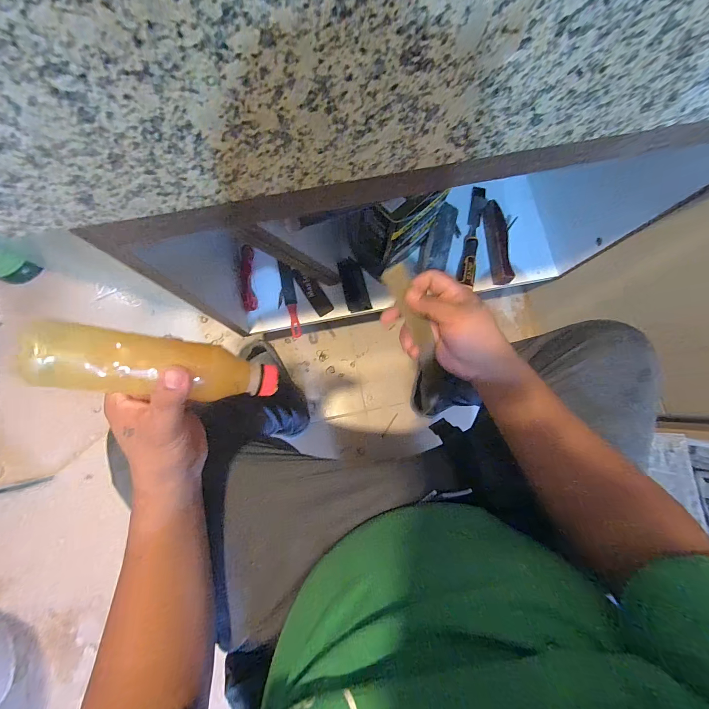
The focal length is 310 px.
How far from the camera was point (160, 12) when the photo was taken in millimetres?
125

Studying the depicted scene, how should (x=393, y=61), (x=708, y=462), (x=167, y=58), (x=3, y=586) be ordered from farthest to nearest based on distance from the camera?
(x=3, y=586) > (x=708, y=462) > (x=393, y=61) > (x=167, y=58)

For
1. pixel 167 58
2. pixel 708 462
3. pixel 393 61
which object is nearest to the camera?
pixel 167 58

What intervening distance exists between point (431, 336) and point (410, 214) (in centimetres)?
26.8

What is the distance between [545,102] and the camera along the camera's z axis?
206 millimetres

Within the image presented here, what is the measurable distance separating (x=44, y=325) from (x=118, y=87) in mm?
1159

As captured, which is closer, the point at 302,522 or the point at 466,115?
the point at 466,115

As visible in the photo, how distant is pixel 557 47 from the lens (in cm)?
17.1

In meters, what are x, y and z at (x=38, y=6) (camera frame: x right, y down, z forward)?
(-0.119, -0.130, 0.117)

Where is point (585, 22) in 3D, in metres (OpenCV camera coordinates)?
(0.120, -0.173, 0.162)

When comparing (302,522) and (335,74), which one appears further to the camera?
(302,522)

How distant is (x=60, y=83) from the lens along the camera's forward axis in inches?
5.56

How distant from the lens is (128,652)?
258 millimetres

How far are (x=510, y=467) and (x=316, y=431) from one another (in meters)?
0.57

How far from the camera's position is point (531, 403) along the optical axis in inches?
12.23

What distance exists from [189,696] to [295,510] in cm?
16.5

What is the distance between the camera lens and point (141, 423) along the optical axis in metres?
0.25

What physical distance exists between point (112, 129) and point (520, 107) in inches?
9.72

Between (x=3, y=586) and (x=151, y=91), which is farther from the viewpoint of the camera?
(x=3, y=586)

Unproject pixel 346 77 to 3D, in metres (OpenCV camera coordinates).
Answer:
(-0.004, -0.146, 0.164)

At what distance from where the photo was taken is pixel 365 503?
36.3 centimetres

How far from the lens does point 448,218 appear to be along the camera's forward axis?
0.73 meters

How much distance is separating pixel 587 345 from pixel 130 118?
1.613ft
